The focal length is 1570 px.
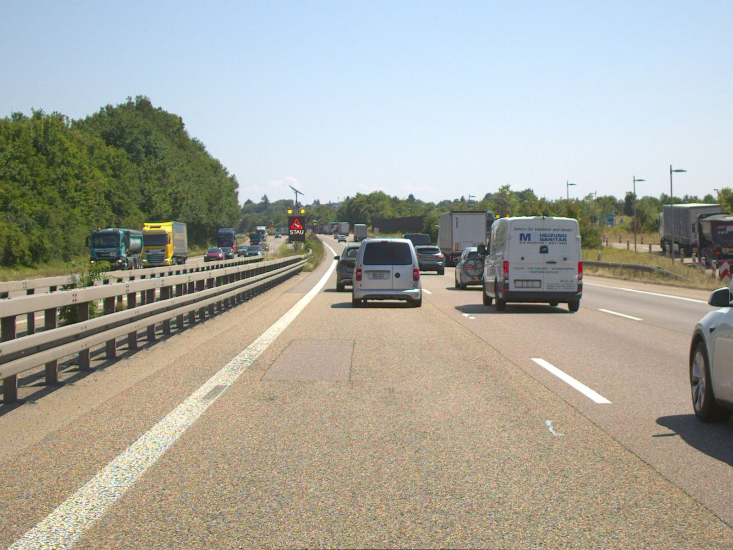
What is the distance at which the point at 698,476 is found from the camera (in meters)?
10.7

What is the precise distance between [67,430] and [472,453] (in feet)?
11.6

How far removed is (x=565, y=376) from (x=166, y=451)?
821 centimetres

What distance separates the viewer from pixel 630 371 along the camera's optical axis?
772 inches

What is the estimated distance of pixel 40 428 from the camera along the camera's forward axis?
13252 millimetres

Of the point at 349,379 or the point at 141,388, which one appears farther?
the point at 349,379

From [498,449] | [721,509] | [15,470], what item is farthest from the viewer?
[498,449]

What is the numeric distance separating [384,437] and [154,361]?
28.7 ft

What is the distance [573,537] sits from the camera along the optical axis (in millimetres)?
8460

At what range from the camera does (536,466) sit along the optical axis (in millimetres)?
11121

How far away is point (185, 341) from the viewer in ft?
82.9

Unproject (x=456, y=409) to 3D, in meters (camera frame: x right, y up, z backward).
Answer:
(0.86, -1.27, -15.03)

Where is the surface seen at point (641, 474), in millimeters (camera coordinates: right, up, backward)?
(1881, -1353, -10714)

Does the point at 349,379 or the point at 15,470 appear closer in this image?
the point at 15,470

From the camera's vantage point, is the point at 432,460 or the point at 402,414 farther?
the point at 402,414

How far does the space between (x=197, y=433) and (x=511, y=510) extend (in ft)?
14.0

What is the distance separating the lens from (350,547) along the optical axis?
8.07 meters

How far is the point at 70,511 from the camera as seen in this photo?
359 inches

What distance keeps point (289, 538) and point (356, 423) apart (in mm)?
5526

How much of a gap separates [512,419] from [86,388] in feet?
16.7

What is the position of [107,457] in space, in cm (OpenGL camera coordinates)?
(-189, -133, -1150)

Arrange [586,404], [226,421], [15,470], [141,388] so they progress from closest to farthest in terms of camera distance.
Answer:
[15,470] < [226,421] < [586,404] < [141,388]

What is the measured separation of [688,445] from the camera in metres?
12.3
